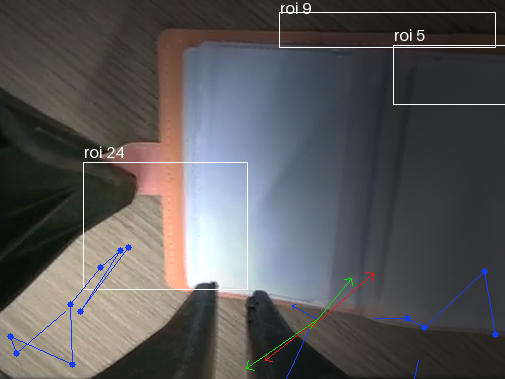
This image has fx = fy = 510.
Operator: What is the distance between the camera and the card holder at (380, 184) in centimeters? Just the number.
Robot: 18
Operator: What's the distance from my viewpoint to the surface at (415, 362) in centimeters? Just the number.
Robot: 20
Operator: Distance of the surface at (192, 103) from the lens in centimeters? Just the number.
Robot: 19
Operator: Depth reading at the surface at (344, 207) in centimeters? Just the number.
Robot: 19
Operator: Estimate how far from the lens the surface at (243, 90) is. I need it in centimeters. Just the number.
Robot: 19
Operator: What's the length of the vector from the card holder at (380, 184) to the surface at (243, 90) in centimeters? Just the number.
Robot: 6
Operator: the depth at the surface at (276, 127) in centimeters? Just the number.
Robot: 19
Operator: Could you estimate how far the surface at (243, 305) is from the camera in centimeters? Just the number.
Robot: 21
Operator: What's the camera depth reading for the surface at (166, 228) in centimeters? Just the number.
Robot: 21
